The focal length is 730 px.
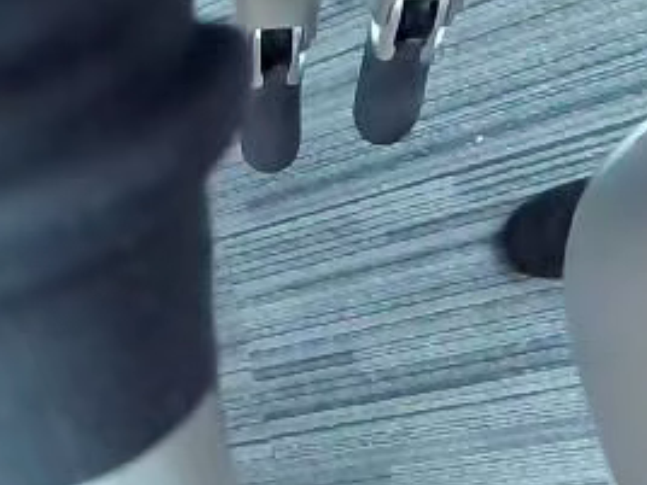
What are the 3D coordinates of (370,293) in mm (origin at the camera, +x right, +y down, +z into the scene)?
(36, 42, 617)

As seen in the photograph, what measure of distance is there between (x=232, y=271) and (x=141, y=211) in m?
0.58

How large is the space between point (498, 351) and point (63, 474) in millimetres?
565

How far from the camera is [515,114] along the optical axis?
60.6 cm

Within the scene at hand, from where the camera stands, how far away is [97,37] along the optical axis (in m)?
0.05

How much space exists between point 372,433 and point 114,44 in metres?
0.59

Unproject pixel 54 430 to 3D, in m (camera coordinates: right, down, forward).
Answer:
(-0.023, 0.016, 0.059)

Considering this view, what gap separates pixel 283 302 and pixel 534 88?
0.806 feet

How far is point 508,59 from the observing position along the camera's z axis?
609 millimetres

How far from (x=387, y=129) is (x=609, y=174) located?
0.06m

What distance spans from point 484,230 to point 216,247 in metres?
0.21

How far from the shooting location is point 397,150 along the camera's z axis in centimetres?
61.8

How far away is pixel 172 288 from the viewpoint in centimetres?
6.2

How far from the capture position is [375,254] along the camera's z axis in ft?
2.02

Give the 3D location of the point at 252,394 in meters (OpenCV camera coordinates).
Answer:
(-0.061, 0.132, 0.628)

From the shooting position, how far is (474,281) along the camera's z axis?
605mm

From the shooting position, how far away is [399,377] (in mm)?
610

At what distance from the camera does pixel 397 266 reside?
0.61 metres
